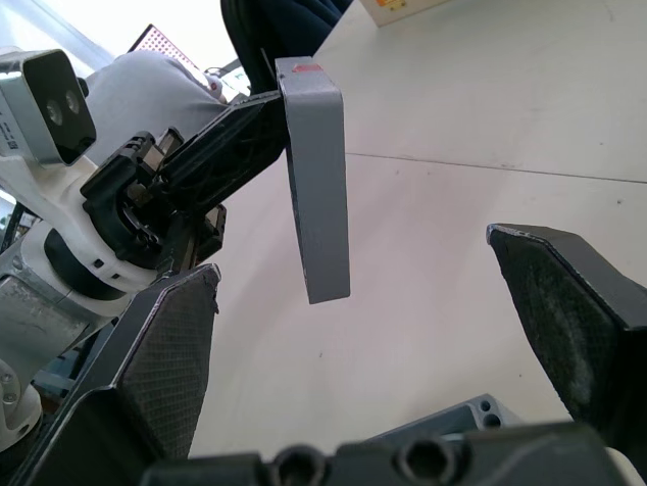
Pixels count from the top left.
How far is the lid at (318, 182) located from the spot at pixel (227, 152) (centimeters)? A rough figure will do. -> 6 cm
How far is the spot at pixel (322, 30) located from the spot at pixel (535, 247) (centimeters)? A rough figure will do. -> 86 cm
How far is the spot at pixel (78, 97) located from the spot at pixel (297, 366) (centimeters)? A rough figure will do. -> 22 cm
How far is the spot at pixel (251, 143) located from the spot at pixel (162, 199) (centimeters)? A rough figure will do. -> 4 cm
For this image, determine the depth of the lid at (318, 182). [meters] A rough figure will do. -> 0.12 m
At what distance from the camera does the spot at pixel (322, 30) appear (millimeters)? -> 816 mm
